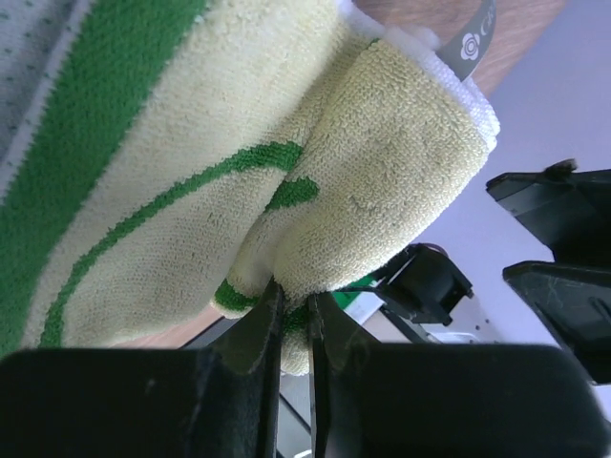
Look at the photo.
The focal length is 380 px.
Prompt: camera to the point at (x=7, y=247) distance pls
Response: 0.079 metres.

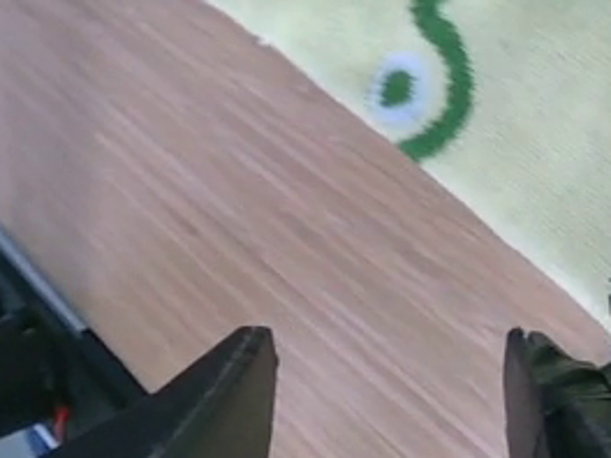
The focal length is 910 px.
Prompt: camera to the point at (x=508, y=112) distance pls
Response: 0.220 metres.

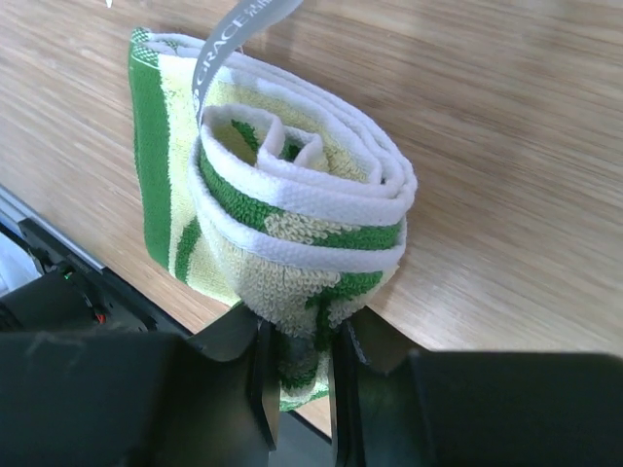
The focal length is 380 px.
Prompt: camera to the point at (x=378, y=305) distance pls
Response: 0.167 metres.

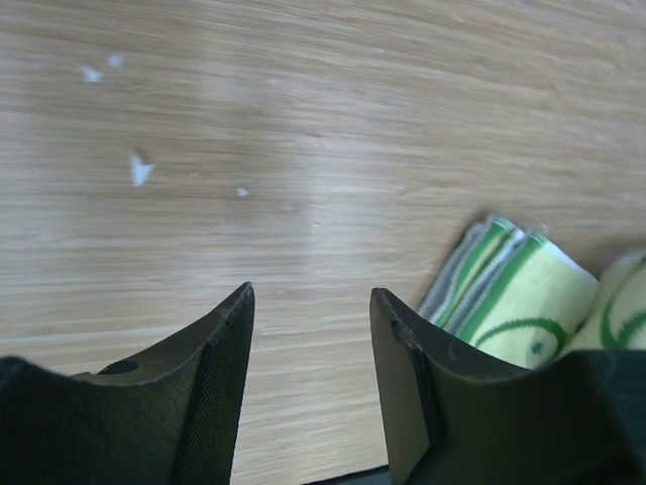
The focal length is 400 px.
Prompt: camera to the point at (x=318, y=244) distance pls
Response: 0.221 metres.

